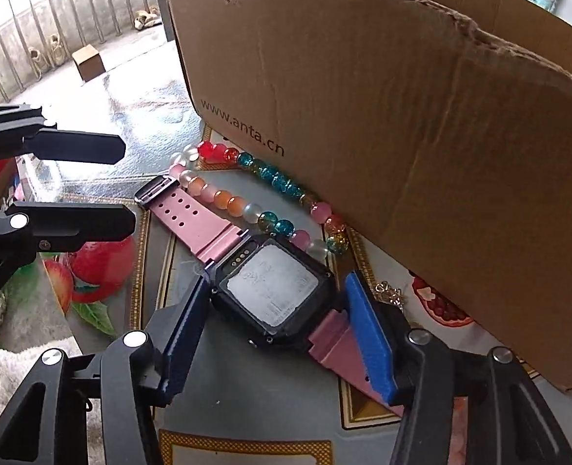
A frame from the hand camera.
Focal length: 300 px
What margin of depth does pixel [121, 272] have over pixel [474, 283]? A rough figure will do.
0.03 m

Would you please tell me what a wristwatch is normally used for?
It is normally worn on the wrist to tell the time.

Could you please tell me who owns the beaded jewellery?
Sorry, the photo can't show that.

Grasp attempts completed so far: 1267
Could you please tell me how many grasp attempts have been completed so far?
1267 grasp attempts.

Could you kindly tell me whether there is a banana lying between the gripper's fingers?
No, there is no banana between the gripper's fingers.

